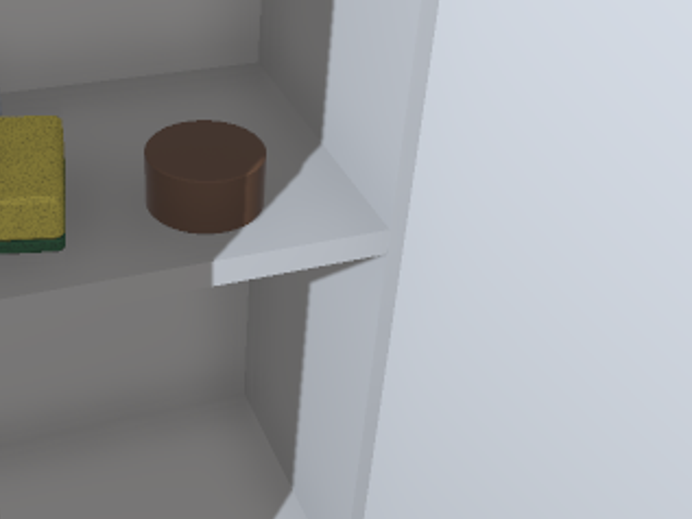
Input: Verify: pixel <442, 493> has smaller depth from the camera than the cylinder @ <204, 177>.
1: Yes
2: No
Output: 2
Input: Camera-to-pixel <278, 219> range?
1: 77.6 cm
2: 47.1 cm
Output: 2
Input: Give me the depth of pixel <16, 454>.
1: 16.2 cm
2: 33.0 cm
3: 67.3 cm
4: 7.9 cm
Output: 3
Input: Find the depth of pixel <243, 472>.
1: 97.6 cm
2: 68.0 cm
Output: 2
